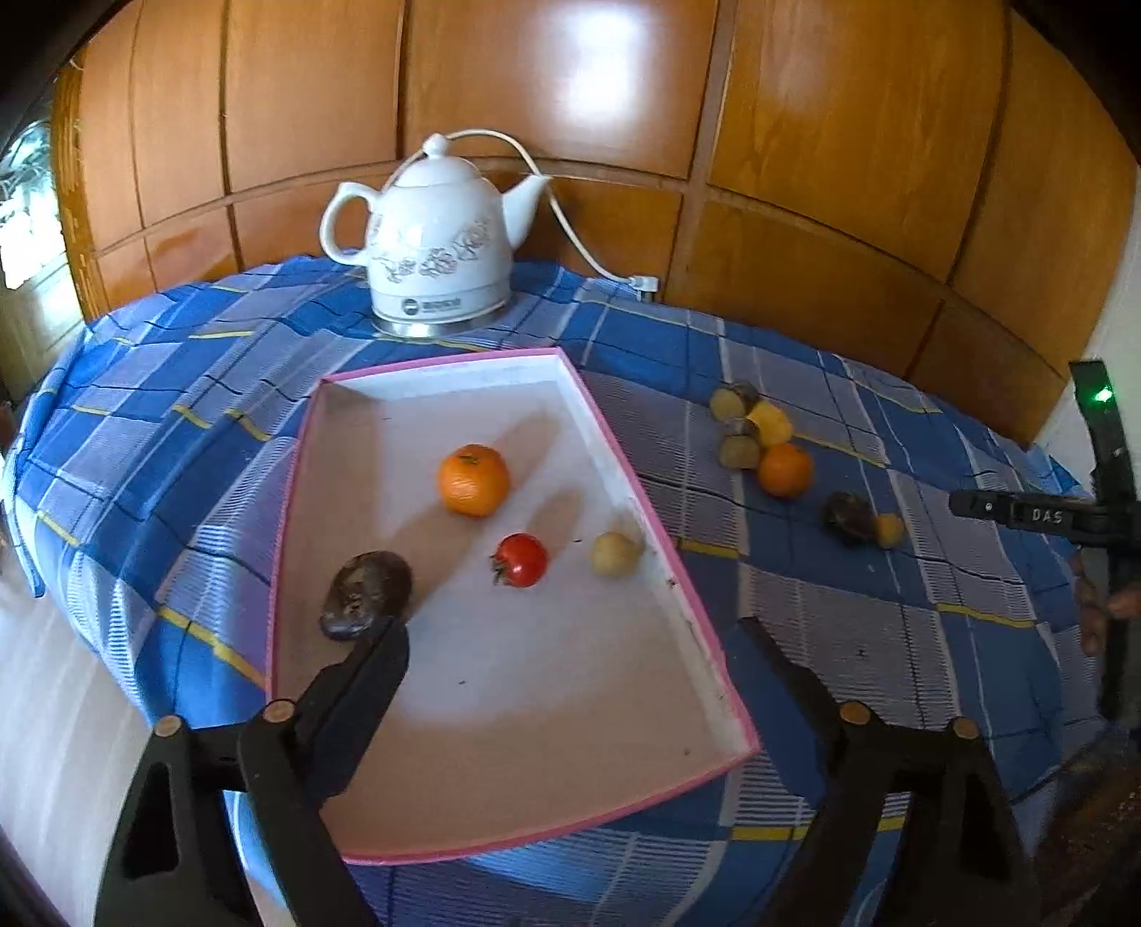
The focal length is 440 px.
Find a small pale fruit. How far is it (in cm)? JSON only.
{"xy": [612, 553], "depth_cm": 21.1}
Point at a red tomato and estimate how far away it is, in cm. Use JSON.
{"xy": [520, 561], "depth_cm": 20.1}
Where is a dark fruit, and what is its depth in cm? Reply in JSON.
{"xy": [365, 592], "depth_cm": 17.1}
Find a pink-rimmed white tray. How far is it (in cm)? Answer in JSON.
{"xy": [639, 503], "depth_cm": 22.9}
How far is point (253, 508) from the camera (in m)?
0.214
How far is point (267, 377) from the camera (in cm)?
30.9
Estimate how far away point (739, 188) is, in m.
0.397
